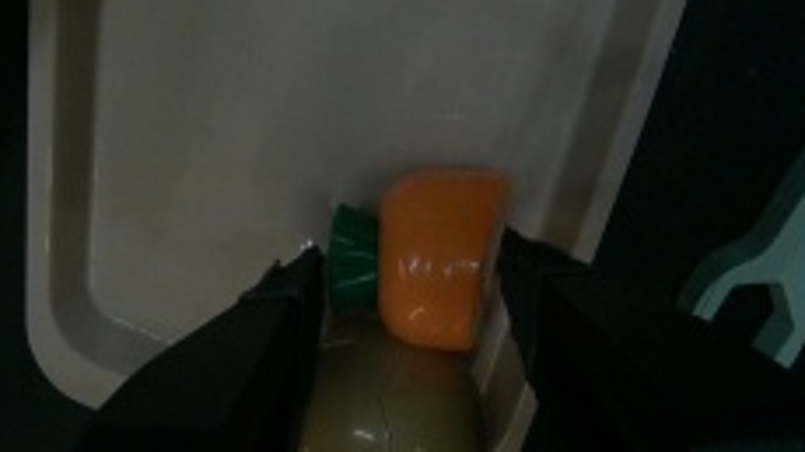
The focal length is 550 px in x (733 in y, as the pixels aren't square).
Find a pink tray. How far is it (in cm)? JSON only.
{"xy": [320, 1], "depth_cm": 14.5}
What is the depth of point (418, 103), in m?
0.152
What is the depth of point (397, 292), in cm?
14.0
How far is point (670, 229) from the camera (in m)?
0.166
